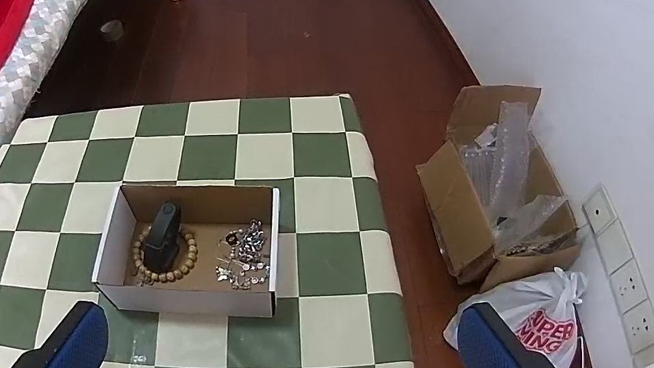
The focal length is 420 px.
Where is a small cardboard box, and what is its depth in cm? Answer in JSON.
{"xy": [214, 212], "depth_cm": 49.2}
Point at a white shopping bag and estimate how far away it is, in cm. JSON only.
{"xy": [537, 308], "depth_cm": 69.0}
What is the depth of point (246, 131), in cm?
60.4
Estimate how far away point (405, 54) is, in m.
1.48
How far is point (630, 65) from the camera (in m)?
0.59
